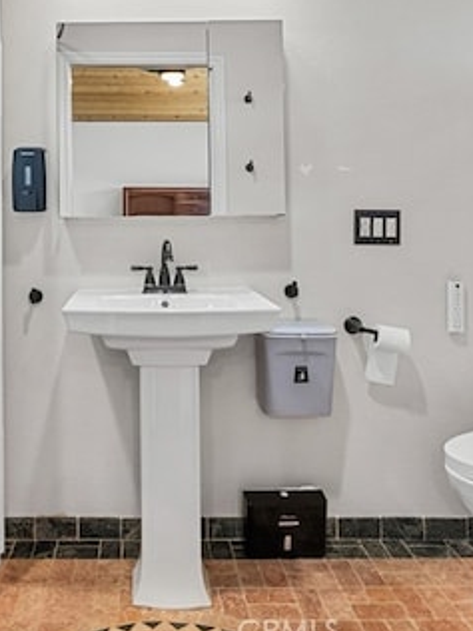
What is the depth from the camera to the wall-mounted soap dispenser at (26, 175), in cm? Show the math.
Opposite edges: (28, 147), (28, 213)
Actual size across the view ≈ 22.4 cm
Apparent size = 213 − 147 = 66 px
Focal length ≈ 690 px
Depth = focal length × actual size ÷ apparent size = 690 × 22.4 ÷ 66 = 234.2 cm
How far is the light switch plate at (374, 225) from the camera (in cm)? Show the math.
Opposite edges: (353, 227), (401, 227)
Actual size across the view ≈ 17.0 cm
Apparent size = 401 − 353 = 48 px
Depth = focal length × actual size ÷ apparent size = 690 × 17.0 ÷ 48 = 244.4 cm
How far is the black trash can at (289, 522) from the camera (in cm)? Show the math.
Opposite edges: (242, 522), (327, 522)
Actual size across the view ≈ 28.5 cm
Apparent size = 327 − 242 = 85 px
Depth = focal length × actual size ÷ apparent size = 690 × 28.5 ÷ 85 = 231.4 cm
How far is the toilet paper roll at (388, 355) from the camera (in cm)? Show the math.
Opposite edges: (388, 325), (388, 385)
Actual size across the view ≈ 20.6 cm
Apparent size = 385 − 325 = 60 px
Depth = focal length × actual size ÷ apparent size = 690 × 20.6 ÷ 60 = 236.9 cm
